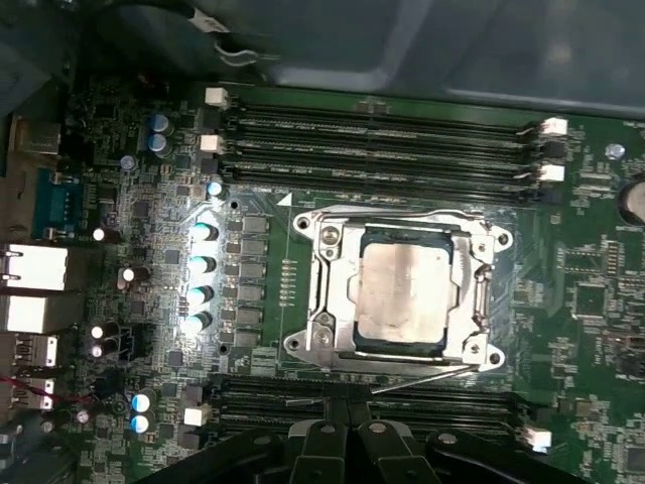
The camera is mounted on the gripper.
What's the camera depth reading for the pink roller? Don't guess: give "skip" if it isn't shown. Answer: skip
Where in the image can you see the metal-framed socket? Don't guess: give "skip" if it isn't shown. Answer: (329, 242)
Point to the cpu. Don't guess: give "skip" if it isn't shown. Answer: (403, 292)
